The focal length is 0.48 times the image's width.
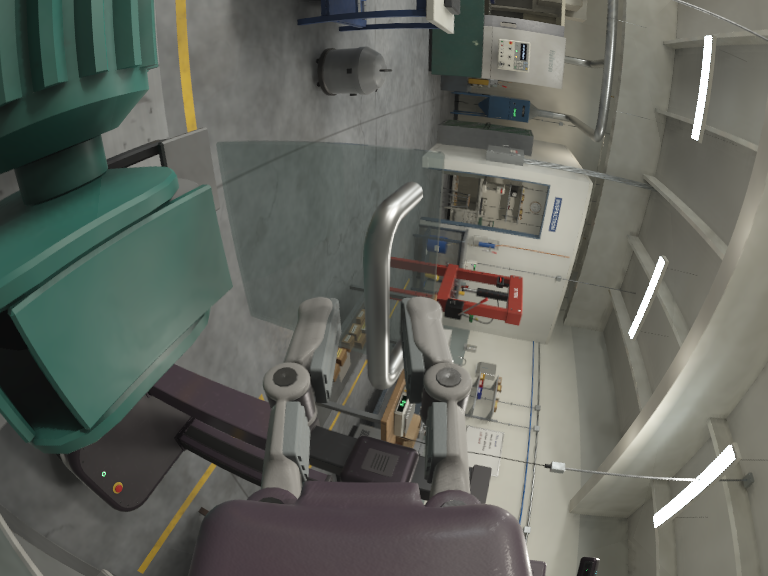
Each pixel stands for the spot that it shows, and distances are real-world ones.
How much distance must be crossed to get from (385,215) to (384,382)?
6.3 centimetres

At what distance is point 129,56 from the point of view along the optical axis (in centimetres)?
12.2

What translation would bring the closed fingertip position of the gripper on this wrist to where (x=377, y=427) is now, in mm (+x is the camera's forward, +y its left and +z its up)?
(4877, 88, -1967)

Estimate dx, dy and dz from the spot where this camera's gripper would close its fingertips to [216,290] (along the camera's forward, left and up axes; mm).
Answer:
(58, 82, 14)

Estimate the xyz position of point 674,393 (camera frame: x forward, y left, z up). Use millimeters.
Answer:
(2463, -2568, -933)

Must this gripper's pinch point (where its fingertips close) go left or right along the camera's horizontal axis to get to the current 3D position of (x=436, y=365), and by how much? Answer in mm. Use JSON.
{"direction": "right", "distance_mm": 19}

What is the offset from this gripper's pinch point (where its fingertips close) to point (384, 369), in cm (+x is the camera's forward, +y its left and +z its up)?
(1.0, -0.5, -1.3)

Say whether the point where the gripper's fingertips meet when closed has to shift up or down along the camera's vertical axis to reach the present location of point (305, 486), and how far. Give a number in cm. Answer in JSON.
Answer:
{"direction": "down", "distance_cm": 2.0}

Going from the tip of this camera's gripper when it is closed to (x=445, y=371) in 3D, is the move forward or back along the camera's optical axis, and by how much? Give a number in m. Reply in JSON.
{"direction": "back", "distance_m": 0.025}

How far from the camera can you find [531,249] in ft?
19.285

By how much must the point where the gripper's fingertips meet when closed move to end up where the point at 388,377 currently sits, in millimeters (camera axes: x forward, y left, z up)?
(15, -6, -18)

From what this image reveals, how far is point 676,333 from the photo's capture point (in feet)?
11.527

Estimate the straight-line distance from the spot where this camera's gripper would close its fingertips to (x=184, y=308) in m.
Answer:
0.097

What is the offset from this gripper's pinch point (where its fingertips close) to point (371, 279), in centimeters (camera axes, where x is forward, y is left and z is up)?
(-1.2, -0.1, 1.8)

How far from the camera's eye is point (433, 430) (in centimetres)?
8.0

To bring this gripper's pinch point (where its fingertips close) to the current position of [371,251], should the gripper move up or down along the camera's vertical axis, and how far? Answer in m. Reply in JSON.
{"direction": "up", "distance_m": 0.026}

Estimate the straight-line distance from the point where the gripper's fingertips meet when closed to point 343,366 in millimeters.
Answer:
3165

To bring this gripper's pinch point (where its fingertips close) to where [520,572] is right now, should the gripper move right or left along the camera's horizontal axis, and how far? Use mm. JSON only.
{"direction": "right", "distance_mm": 26}

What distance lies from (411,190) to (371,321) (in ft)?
0.144
